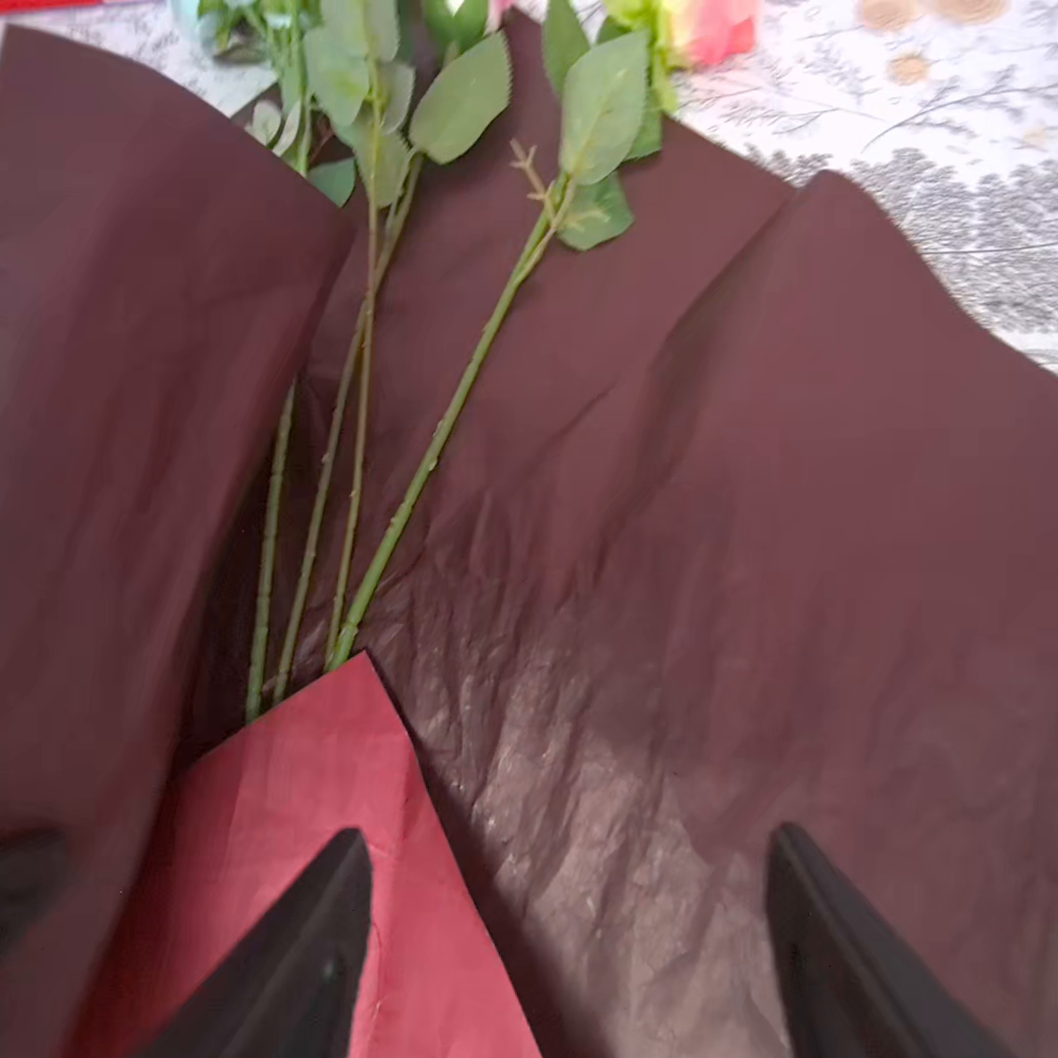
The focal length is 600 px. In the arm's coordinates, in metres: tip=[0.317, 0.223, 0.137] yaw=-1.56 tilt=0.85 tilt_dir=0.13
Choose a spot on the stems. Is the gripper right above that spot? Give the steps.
Stems: at (361, 443)
Where the gripper would land: (609, 814)
Error right in the image ≈ -0.103 m
Error up in the image ≈ 0.138 m
Image right, in the arm's axes = (cos(yaw), sin(yaw)) = (cos(-1.56), sin(-1.56)) = (0.011, -1.000)
Image up, in the arm's axes = (-sin(yaw), cos(yaw)) = (1.000, 0.011)
Move = error right · image right + error up · image up = -0.103 · (0.011, -1.000) + 0.138 · (1.000, 0.011) = (0.137, 0.105) m
New position = tip + move = (0.317, 0.223) + (0.137, 0.105) = (0.454, 0.328) m
Distance to move = √(0.137² + 0.105²) = 0.173 m
Lined up (within 0.02 m)? 0.173 ≥ 0.02, so no
